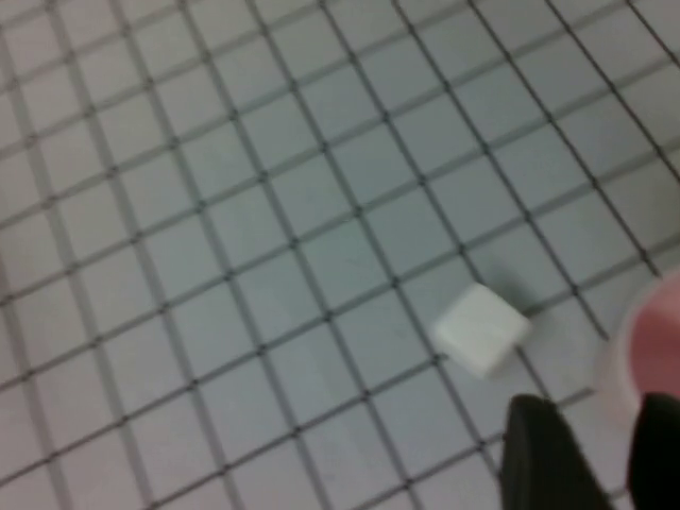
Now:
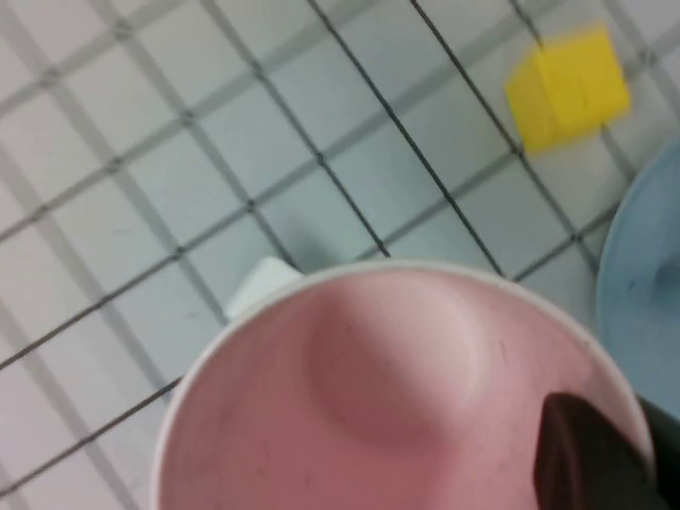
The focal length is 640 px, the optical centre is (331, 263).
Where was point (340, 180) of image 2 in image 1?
[544, 235]
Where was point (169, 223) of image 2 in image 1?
[389, 257]
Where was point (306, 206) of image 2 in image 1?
[510, 255]
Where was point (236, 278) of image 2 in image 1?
[442, 310]
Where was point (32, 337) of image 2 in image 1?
[268, 337]
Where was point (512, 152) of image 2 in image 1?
out of view
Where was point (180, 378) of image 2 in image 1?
[384, 390]
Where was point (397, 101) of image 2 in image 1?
[603, 172]
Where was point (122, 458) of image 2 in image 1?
[327, 452]
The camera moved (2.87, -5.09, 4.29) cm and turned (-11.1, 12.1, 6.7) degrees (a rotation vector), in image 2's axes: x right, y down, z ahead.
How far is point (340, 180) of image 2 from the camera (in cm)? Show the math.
Match in image 1: (544, 235)
Lens distortion: small
Corrected for the turn = (544, 235) rotated by (11.1, -12.1, -6.7) degrees = (394, 95)
Disparity in y = 95 - 180 = -85 px
Pixels from centre = 95 - 263 = -168 px
Depth = (focal length * move down - pixels from centre * move ahead) / disparity = (640 * (-5.09) - (-168) * 4.29) / (-85) = (-3257.6 - (-720.72)) / (-85) = -2536.88 / (-85) = 29.8 cm
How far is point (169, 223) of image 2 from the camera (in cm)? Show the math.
Match in image 1: (389, 257)
Lens distortion: small
Corrected for the turn = (389, 257) rotated by (11.1, -12.1, -6.7) degrees = (244, 132)
Disparity in y = 132 - 223 = -91 px
Pixels from centre = 132 - 263 = -131 px
Depth = (focal length * move down - pixels from centre * move ahead) / disparity = (640 * (-5.09) - (-131) * 4.29) / (-91) = (-3257.6 - (-561.99)) / (-91) = -2695.61 / (-91) = 29.6 cm
